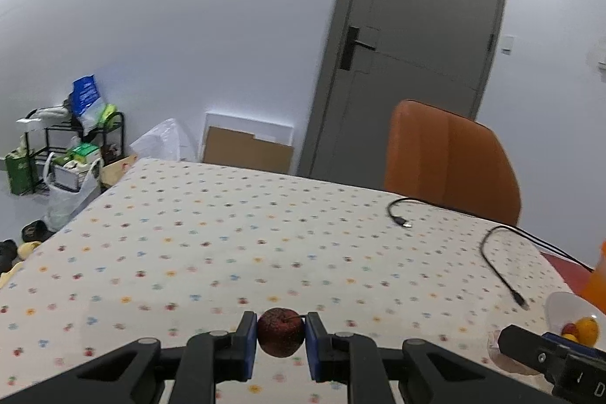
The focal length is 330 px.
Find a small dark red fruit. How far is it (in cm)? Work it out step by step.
Position in the image: (280, 326)
Edge pixels: (281, 308), (281, 357)
Apparent size = 357 - 308 = 49 px
True size ≈ 2.2 cm
Distance from the camera = focal length * true size / apparent size = 330 * 2.2 / 49 = 14.8 cm
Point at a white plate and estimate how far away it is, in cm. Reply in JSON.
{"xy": [557, 302], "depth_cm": 28.5}
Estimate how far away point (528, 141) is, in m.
1.080
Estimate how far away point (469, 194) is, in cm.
70.2
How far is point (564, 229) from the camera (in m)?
0.858
